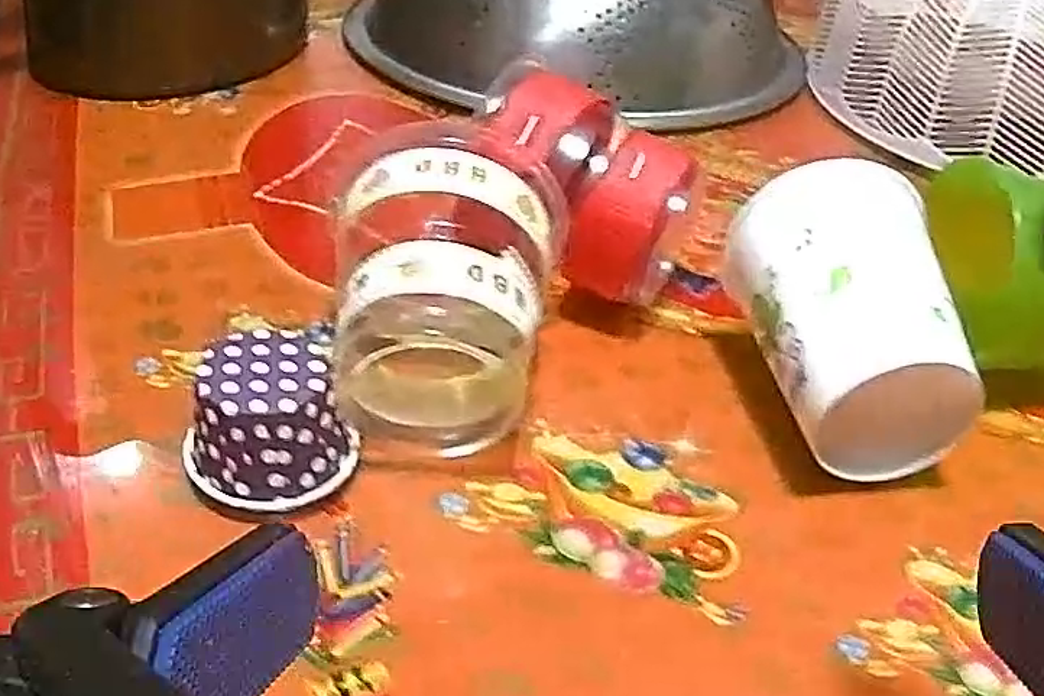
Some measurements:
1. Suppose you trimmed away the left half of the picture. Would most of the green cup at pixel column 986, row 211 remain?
yes
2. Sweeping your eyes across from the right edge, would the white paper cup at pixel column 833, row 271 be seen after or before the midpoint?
before
